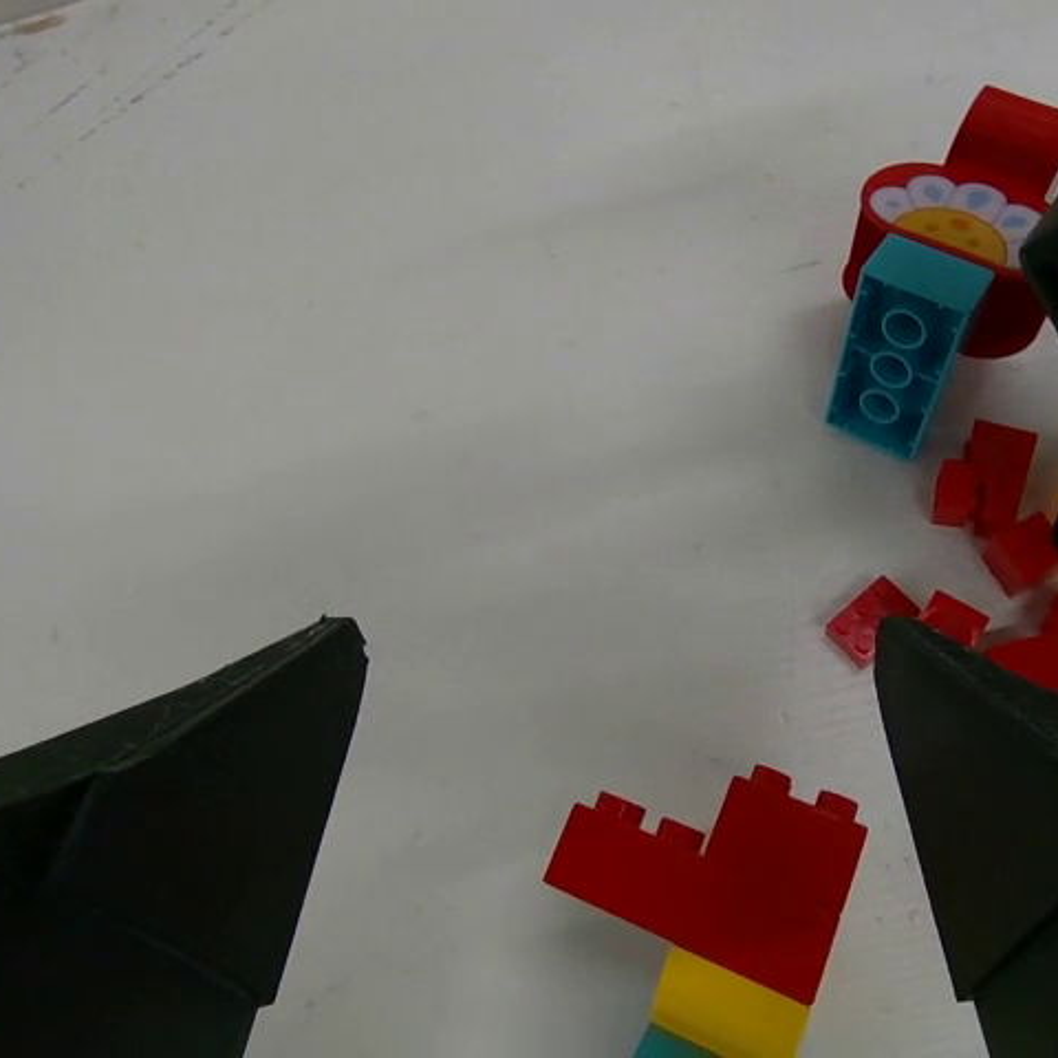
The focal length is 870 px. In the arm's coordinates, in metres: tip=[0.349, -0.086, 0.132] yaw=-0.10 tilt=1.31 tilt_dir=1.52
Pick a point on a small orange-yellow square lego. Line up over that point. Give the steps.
Small orange-yellow square lego: at (715, 1008)
Where the gripper would land: (693, 757)
Error right in the image: about 0.009 m
Error up in the image: about -0.063 m
Image right, in the arm's axes = (cos(yaw), sin(yaw)) = (cos(-0.10), sin(-0.10)) = (0.995, -0.100)
Image up, in the arm's axes = (-sin(yaw), cos(yaw)) = (0.100, 0.995)
Move = error right * image right + error up * image up = 0.009 * (0.995, -0.100) + (-0.063) * (0.100, 0.995) = (0.003, -0.064) m
Goal = tip + move = (0.349, -0.086) + (0.003, -0.064) = (0.352, -0.150) m
Length of the move = sqrt(0.003^2 + (-0.064)^2) = 0.064 m
Lined up before the move (within 0.02 m)? 0.064 >= 0.02, so no
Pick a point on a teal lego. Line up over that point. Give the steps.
Teal lego: at (920, 296)
Where the gripper would land: (693, 757)
Error right in the image: about 0.072 m
Error up in the image: about 0.107 m
Image right, in the arm's axes = (cos(yaw), sin(yaw)) = (cos(-0.10), sin(-0.10)) = (0.995, -0.100)
Image up, in the arm's axes = (-sin(yaw), cos(yaw)) = (0.100, 0.995)
Move = error right * image right + error up * image up = 0.072 * (0.995, -0.100) + 0.107 * (0.100, 0.995) = (0.082, 0.099) m
Goal = tip + move = (0.349, -0.086) + (0.082, 0.099) = (0.431, 0.013) m
Length of the move = sqrt(0.082^2 + 0.099^2) = 0.129 m
Lined up before the move (within 0.02 m)? 0.129 >= 0.02, so no
